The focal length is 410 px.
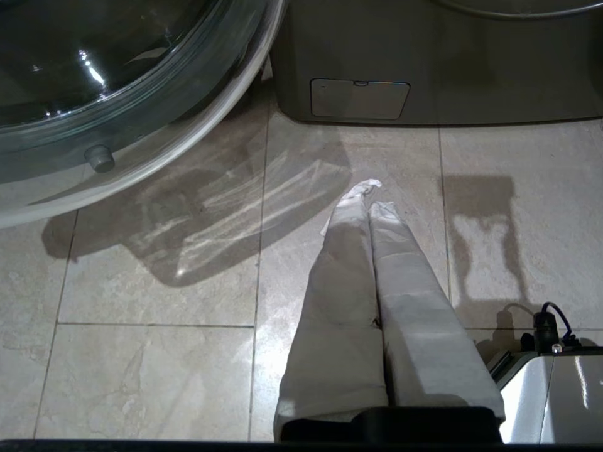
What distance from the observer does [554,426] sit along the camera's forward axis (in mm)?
410

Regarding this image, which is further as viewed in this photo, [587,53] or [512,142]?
[512,142]

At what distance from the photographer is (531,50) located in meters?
0.569

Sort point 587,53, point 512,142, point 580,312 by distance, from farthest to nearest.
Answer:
point 512,142, point 580,312, point 587,53

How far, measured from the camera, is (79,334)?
2.299 feet

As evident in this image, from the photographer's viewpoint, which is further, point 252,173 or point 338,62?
point 252,173

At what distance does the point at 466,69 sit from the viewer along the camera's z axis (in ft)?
2.008

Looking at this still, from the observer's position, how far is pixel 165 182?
30.48 inches

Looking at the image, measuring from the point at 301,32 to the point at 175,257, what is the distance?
0.425m

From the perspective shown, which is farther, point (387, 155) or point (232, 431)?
point (387, 155)

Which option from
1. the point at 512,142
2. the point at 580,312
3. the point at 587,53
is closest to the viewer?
the point at 587,53

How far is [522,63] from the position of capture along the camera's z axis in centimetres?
59.7

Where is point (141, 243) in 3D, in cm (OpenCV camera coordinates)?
(-28.2, 3.1, 74.2)

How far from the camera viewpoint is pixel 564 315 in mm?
674

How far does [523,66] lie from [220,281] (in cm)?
60.0

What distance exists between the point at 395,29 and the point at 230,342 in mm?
539

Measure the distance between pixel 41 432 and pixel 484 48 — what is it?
89.5 cm

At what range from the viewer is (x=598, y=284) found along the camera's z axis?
0.687 m

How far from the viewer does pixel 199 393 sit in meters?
0.666

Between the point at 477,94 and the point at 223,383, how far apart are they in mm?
641

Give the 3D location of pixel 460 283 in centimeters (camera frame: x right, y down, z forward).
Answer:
(28.0, 10.1, 69.8)

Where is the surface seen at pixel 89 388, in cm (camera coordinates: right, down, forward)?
(-34.2, 26.3, 67.6)

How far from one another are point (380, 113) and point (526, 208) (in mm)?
326
